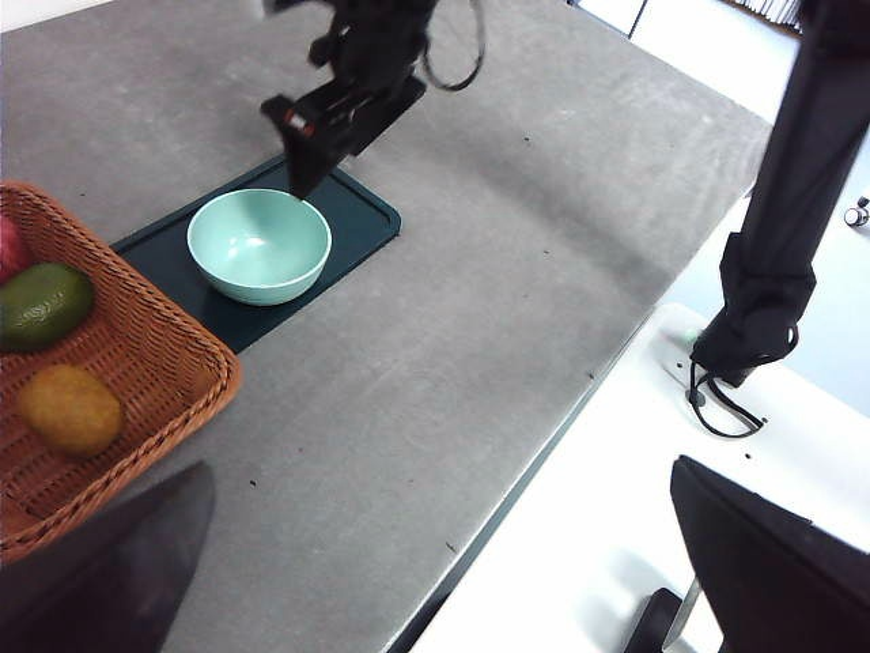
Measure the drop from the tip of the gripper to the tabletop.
35.8 centimetres

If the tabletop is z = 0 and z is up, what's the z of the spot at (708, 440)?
0.0 centimetres

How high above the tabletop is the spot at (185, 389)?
1.6 centimetres

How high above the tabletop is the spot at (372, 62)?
21.2 centimetres

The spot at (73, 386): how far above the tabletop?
5.8 centimetres

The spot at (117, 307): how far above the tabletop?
3.7 centimetres

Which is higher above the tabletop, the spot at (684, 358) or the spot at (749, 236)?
The spot at (749, 236)

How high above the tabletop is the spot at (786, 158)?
23.0 centimetres

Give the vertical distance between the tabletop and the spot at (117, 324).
2.2 centimetres

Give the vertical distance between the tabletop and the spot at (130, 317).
3.8 centimetres

